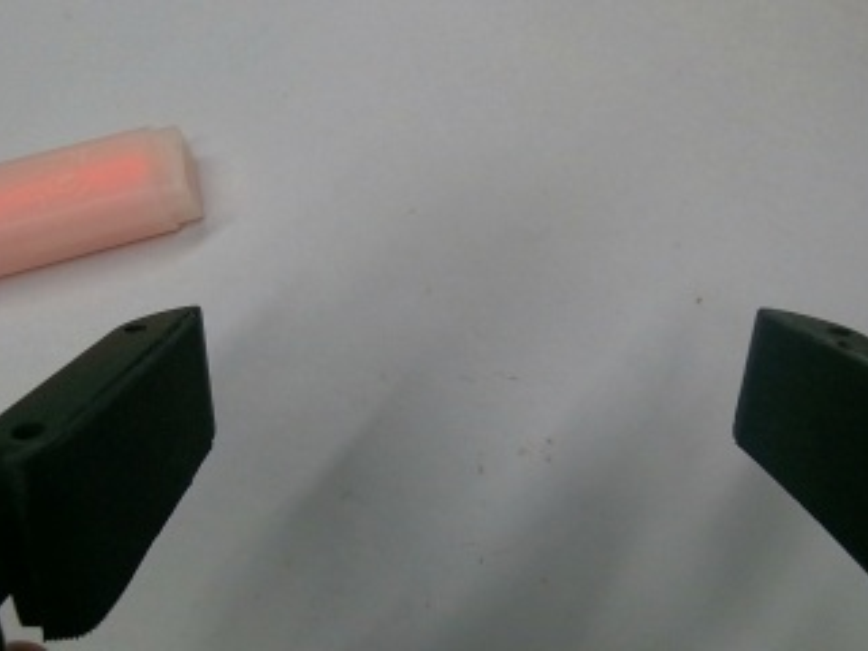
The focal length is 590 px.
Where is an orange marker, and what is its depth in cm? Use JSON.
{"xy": [20, 210], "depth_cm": 13.5}
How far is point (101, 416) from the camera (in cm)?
6.7
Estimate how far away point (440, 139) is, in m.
0.156
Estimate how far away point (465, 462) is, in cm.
12.4
